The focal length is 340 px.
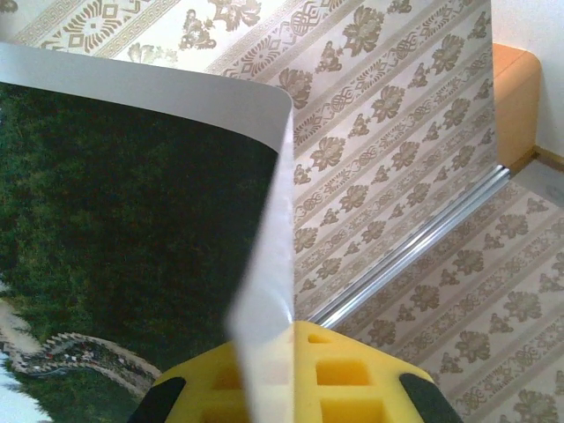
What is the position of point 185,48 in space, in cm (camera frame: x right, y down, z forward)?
(-12.0, -19.6, 40.9)

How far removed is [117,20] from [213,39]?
10.7 centimetres

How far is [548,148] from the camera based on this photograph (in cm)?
218.9

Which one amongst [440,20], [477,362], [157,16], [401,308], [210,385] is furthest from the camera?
[401,308]

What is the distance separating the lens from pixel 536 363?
0.66m

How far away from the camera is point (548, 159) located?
2.23 meters

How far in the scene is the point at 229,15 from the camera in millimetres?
410

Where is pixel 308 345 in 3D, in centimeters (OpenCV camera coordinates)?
(0.5, 2.9, 7.6)

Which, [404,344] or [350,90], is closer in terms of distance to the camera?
[350,90]

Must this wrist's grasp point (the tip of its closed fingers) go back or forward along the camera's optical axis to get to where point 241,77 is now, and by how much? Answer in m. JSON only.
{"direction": "forward", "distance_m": 0.365}

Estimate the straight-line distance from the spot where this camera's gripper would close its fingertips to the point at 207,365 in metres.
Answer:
0.03

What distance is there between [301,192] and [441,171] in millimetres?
373

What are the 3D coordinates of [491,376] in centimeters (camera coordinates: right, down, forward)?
(41.5, 33.1, 68.3)

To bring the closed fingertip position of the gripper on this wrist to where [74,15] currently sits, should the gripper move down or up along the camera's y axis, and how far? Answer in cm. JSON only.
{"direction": "up", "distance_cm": 23.4}

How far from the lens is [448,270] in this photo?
83.0 centimetres

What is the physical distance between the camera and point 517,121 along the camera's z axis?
6.624ft

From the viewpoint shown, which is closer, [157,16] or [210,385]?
[210,385]

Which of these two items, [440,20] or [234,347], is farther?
[440,20]

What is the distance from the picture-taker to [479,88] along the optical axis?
0.68 metres

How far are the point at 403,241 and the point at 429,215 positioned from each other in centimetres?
9.5

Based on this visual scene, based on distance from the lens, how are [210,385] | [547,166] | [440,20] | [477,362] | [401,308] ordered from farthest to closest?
[547,166], [401,308], [477,362], [440,20], [210,385]

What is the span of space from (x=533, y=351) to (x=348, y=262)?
1.327 feet

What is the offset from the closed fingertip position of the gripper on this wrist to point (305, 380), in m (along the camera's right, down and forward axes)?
(0.002, -0.004, -0.031)

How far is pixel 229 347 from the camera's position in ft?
0.25

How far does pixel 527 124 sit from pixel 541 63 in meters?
0.41

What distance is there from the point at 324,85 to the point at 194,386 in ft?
1.70

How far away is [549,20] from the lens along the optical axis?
1.63 m
